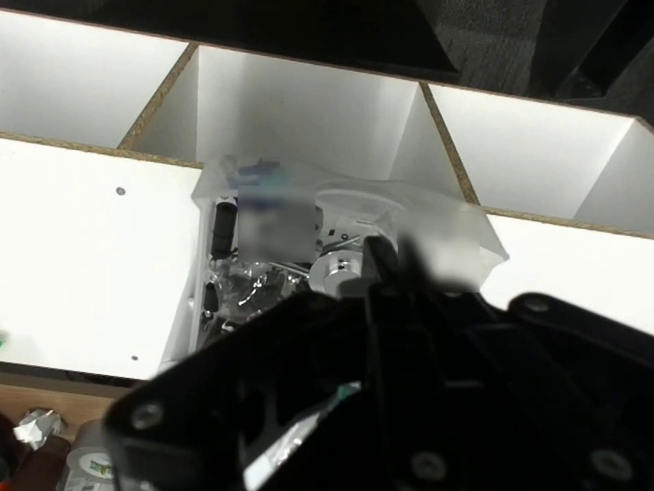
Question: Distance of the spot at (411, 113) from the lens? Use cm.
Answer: Depth: 70.5 centimeters.

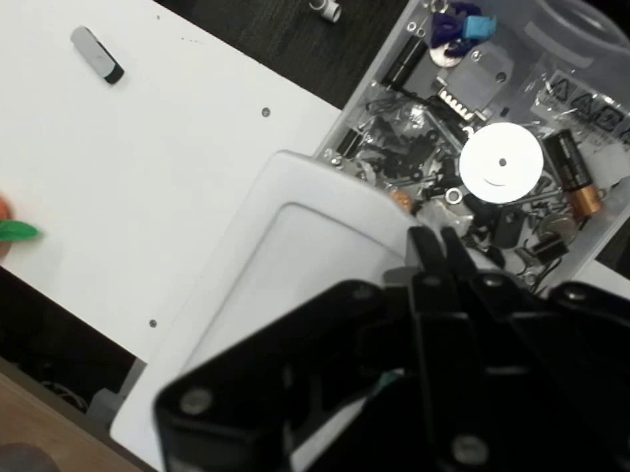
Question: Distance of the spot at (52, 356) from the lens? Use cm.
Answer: Depth: 143.8 centimeters.

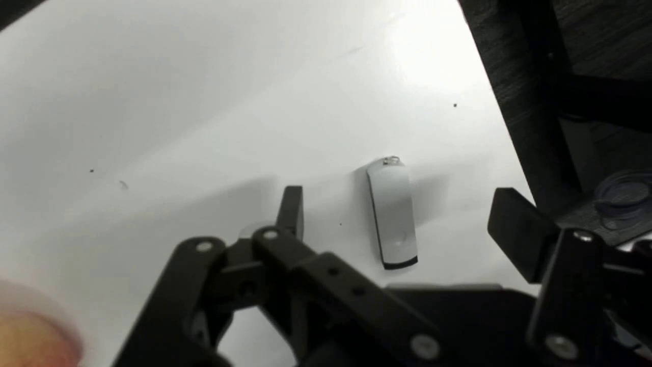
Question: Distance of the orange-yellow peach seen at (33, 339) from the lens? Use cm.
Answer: Depth: 16.2 centimeters.

